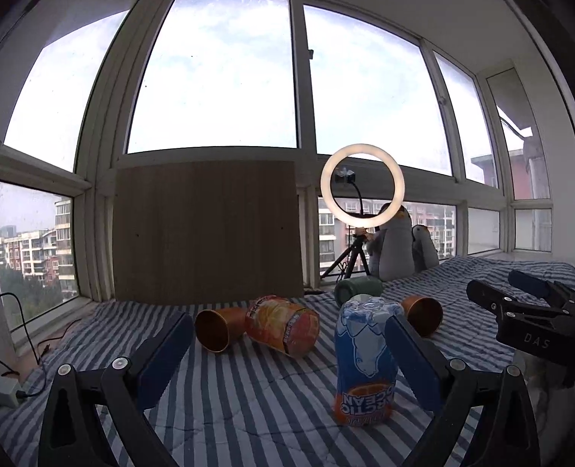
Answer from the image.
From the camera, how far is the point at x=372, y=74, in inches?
33.8

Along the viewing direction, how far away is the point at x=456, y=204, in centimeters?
98.6

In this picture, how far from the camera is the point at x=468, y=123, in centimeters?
102.3

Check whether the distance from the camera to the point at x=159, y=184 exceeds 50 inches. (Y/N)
N

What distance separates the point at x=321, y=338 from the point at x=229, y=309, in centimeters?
16.4

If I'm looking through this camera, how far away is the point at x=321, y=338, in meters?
0.370

